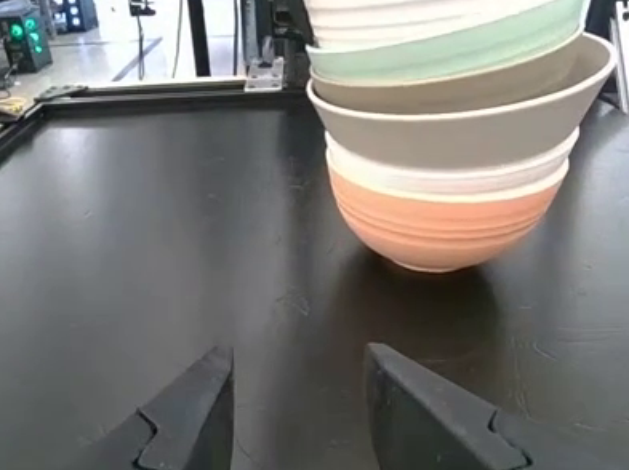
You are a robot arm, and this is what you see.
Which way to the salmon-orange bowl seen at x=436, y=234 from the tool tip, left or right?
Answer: right
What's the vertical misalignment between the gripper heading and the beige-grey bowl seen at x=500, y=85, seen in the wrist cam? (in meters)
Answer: up by 0.060 m
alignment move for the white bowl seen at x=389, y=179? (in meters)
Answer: right by 0.063 m / up by 0.012 m
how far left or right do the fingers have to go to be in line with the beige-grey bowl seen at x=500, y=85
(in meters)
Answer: right by 0.104 m
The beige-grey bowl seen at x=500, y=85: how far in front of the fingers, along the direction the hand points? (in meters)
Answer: ~0.161 m
